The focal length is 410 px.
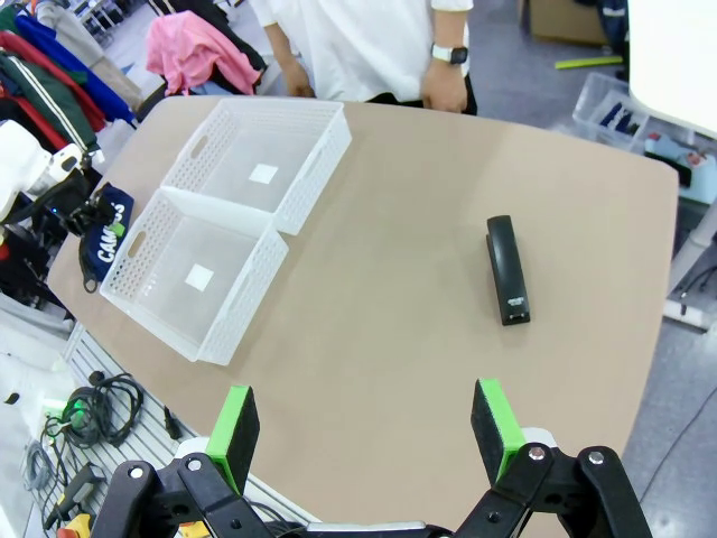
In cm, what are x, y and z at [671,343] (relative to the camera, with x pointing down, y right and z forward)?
(23.0, 108.6, 110.2)

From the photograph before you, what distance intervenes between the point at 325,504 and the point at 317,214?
0.399 meters

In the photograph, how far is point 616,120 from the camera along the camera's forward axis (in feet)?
4.595

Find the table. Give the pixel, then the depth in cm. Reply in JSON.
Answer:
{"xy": [431, 275], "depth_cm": 49.8}

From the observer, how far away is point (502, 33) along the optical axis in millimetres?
1957

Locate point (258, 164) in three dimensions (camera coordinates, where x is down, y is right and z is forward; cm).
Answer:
(-20.1, -17.9, 69.1)

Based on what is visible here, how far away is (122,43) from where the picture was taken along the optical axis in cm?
412.4

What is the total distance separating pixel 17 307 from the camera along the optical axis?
1744 mm

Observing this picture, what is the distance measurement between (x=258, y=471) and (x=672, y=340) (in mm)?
1381

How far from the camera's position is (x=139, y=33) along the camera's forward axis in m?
4.033

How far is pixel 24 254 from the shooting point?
228.0 centimetres

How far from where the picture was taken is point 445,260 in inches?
19.65

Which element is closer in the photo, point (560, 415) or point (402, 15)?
point (560, 415)

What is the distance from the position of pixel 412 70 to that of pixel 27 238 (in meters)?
3.092

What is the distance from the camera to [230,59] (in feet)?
6.417

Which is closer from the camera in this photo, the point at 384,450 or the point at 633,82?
the point at 384,450

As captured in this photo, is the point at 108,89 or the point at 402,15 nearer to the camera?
the point at 402,15

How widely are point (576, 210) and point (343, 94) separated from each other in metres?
0.519
